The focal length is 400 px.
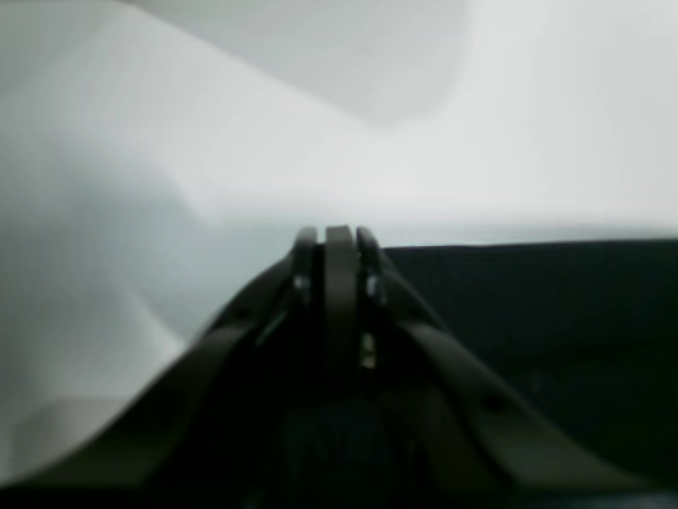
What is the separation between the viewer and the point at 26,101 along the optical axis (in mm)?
198

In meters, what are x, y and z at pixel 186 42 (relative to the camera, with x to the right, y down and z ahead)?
(-0.082, -0.114, 0.212)

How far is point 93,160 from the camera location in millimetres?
193

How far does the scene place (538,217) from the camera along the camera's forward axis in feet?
0.660

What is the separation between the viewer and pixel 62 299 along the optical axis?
178 mm

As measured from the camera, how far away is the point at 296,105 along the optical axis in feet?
0.680

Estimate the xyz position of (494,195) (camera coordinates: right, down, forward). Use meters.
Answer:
(0.078, -0.030, 0.202)

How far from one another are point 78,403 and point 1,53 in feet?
0.609

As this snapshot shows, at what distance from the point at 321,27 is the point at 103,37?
0.118 m

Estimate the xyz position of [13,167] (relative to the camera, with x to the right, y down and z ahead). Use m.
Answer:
(-0.159, -0.042, 0.190)

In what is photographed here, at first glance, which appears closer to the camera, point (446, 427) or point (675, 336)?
point (446, 427)

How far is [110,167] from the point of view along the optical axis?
193 mm

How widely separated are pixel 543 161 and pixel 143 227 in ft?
0.666

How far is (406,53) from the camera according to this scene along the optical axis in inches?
8.62

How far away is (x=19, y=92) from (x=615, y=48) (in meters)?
0.325

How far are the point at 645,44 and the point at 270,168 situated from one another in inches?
8.96

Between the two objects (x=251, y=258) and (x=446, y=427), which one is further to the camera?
(x=251, y=258)

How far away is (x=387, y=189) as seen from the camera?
0.655 ft

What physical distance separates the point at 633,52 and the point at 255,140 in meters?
0.220

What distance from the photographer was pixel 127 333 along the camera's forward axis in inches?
6.93

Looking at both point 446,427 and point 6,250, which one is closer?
point 446,427
